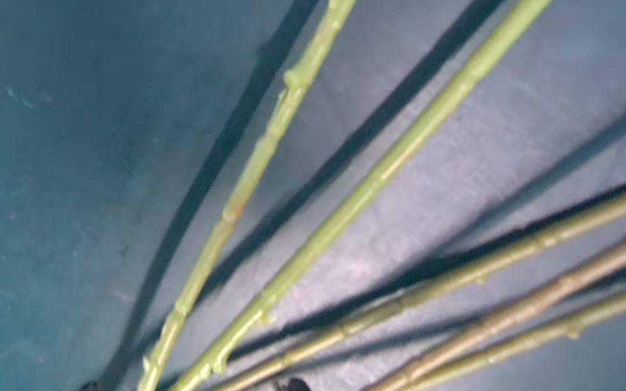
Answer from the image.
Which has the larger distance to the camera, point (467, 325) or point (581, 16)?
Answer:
Point (467, 325) is further.
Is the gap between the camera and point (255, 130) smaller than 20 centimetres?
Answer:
Yes.
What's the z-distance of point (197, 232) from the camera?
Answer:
About 13.0 centimetres from the camera.
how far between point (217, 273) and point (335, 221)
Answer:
That's roughly 3.7 centimetres.
